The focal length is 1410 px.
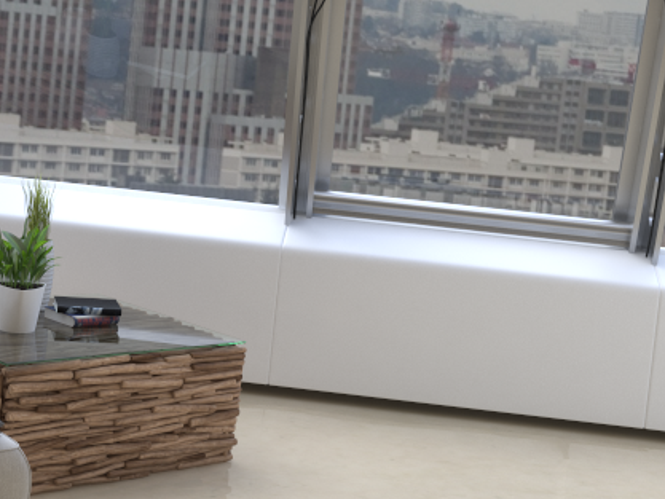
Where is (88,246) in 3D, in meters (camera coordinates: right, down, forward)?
(-1.01, -0.01, 5.85)

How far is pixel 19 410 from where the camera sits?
428cm

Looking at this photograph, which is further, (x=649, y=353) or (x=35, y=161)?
(x=35, y=161)

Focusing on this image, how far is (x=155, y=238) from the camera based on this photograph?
229 inches

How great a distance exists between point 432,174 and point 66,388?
2339 millimetres

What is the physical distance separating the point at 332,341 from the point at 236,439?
1015 millimetres

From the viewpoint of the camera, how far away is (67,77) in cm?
614

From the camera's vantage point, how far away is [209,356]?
4.77m

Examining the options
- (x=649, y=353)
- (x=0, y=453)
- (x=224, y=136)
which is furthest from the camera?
(x=224, y=136)

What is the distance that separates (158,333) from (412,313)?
133cm

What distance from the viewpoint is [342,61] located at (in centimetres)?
602

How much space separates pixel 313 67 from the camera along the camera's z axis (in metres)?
6.00

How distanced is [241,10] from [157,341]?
1822mm

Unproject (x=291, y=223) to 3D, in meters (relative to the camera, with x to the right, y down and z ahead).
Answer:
(-0.18, -0.11, 6.00)

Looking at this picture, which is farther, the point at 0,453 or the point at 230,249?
the point at 230,249

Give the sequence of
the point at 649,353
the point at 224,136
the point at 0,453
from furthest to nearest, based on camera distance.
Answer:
the point at 224,136, the point at 649,353, the point at 0,453

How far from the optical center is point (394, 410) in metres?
5.91

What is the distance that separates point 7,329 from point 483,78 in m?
2.40

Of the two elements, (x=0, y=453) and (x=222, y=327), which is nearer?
(x=0, y=453)

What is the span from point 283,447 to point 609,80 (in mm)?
2112

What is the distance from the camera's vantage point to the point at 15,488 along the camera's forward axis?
3419 mm

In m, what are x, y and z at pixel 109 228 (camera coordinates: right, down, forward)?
(-0.92, -0.09, 5.84)

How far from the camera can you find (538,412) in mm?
5838
